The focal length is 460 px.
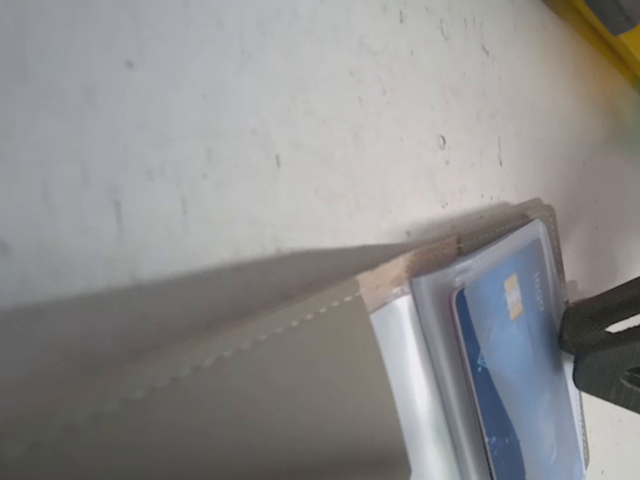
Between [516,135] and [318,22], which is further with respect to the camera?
[516,135]

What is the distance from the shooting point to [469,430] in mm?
108

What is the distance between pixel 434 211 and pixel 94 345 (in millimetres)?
76

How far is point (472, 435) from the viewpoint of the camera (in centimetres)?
10.8

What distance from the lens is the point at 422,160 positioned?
0.11 metres

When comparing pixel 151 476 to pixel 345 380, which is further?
pixel 345 380

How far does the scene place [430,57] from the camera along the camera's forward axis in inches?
4.68

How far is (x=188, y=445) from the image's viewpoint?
0.08 m

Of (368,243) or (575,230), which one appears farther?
(575,230)

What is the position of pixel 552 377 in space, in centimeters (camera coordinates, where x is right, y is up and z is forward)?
(7.5, -4.2, 13.3)

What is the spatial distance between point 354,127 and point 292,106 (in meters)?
0.01

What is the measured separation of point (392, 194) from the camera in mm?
107

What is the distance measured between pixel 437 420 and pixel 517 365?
0.03m

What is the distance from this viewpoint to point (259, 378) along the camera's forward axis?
0.08 meters

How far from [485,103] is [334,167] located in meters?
0.06

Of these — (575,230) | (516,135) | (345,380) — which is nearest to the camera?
(345,380)

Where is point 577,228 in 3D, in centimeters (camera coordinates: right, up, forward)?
(10.6, 0.6, 17.0)

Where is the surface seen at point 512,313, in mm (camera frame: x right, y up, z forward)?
(54, -19, 120)

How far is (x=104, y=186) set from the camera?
0.242 ft

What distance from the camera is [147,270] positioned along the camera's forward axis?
0.249ft

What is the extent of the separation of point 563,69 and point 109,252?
0.17 m

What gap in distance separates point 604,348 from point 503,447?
43mm

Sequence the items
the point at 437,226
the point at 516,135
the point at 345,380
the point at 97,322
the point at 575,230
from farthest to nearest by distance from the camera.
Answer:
the point at 575,230 > the point at 516,135 > the point at 437,226 > the point at 345,380 > the point at 97,322
